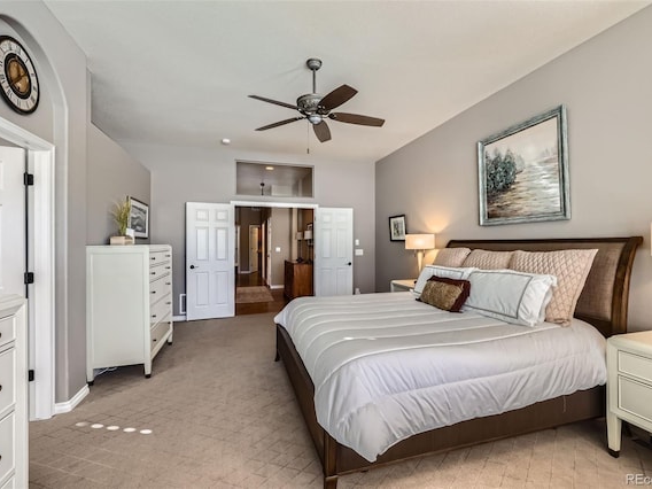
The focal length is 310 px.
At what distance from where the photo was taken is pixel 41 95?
7.35 feet

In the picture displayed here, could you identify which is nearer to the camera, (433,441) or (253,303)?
(433,441)

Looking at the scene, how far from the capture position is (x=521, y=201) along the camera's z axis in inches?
117

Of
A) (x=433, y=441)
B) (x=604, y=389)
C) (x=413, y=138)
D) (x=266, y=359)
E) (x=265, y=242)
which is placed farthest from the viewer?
(x=265, y=242)

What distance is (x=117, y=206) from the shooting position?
344cm

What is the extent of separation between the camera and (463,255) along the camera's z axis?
3.35 metres

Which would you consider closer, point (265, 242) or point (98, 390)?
point (98, 390)

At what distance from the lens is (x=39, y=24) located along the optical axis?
2.11 m

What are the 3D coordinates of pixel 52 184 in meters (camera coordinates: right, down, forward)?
(-1.96, -0.43, 2.26)

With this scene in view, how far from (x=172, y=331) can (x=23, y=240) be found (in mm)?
2418

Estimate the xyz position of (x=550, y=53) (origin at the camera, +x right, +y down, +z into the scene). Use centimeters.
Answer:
(191, -162, 259)

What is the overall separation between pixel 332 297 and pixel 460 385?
161 centimetres

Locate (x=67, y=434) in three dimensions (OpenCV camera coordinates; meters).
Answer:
(-1.71, 1.26, 2.09)

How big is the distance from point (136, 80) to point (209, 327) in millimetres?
3291

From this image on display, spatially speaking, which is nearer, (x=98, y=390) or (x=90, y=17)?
(x=90, y=17)

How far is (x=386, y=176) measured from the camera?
575 centimetres

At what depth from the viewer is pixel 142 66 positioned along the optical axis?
2850 millimetres

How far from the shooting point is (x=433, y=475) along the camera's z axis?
1.67 m

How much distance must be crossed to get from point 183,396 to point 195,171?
377cm

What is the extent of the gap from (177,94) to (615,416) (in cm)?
454

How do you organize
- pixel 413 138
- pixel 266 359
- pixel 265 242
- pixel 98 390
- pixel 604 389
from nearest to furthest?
1. pixel 604 389
2. pixel 98 390
3. pixel 266 359
4. pixel 413 138
5. pixel 265 242

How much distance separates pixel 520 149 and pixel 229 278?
4.59 m

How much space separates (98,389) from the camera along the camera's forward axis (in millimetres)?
2734
